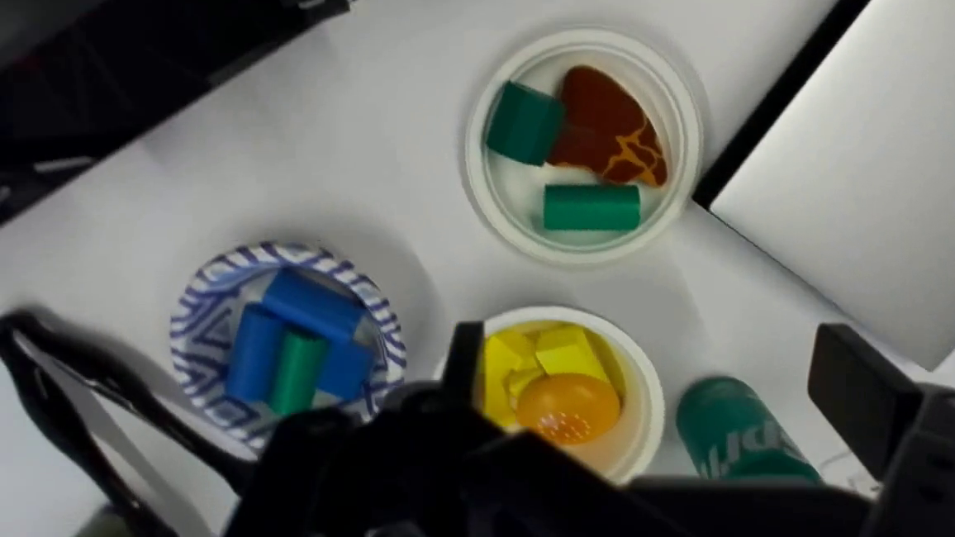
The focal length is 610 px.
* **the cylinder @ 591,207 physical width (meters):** 0.03
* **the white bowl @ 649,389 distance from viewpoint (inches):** 15
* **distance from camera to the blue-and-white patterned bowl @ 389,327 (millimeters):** 396
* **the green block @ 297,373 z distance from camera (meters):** 0.40
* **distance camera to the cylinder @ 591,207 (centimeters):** 39
